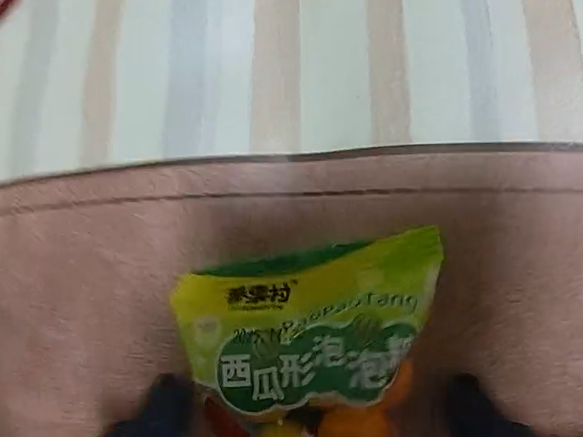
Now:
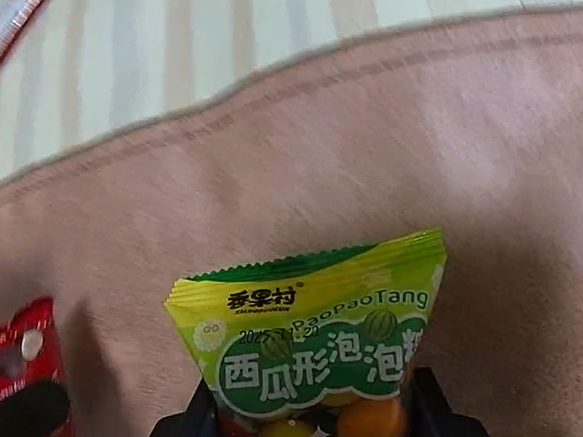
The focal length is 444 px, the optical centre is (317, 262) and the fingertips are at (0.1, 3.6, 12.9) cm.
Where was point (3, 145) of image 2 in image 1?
out of view
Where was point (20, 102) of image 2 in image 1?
[21, 81]
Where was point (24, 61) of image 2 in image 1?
[31, 24]
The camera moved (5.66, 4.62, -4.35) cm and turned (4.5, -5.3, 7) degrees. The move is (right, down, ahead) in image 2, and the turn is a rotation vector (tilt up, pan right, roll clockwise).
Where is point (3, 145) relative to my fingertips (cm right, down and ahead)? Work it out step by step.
In image 1: out of view, so can't triangulate
Depth by eye ≈ 22.3 cm
Right of the camera ≈ -20.0 cm
Down from the camera ≈ -7.4 cm
From the fingertips = (right, down, depth) − fingertips = (-20.0, -7.4, 22.3) − (0.1, 3.6, 12.9) = (-20.1, -11.0, 9.4) cm
Between the fingers? no
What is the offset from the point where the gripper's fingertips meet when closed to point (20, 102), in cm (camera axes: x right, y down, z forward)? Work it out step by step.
In image 1: (21, 81)
Lens distortion: too large to triangulate
Depth by eye ≈ 21.7 cm
Right of the camera ≈ -18.5 cm
Down from the camera ≈ -10.0 cm
From the fingertips = (right, down, depth) − fingertips = (-18.5, -10.0, 21.7) − (0.1, 3.6, 12.9) = (-18.6, -13.6, 8.8) cm
Between the fingers? no
